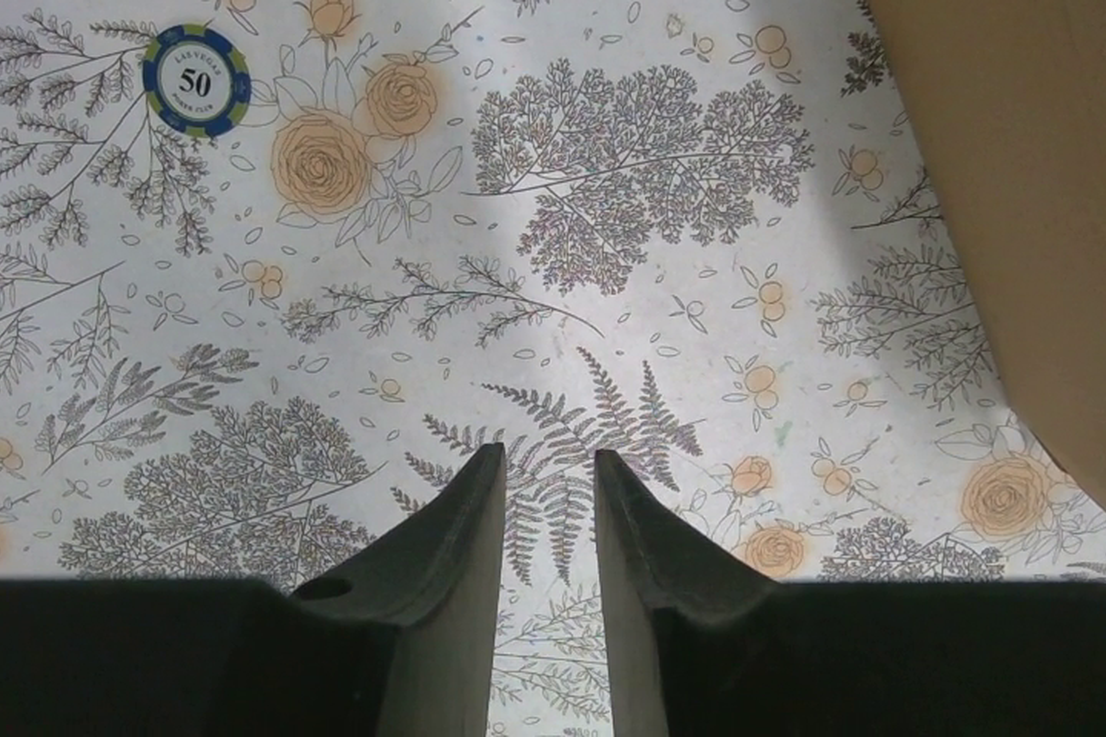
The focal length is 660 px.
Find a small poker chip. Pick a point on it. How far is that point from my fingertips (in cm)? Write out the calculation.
Where the fingertips would meet: pixel (552, 459), depth ≈ 14.9 cm
Small poker chip: pixel (194, 65), depth ≈ 24.6 cm
Ahead = object depth - fingertip depth = 24.6 - 14.9 = 9.7 cm
Right of the fingertips ≈ -13.7 cm
Down from the fingertips ≈ -13.6 cm
Distance = sqrt(ahead^2 + right^2 + down^2) = sqrt(9.7^2 + (-13.7)^2 + (-13.6)^2) = 21.6 cm
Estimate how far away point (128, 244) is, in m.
0.265
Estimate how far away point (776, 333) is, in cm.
27.6
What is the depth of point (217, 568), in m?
0.302
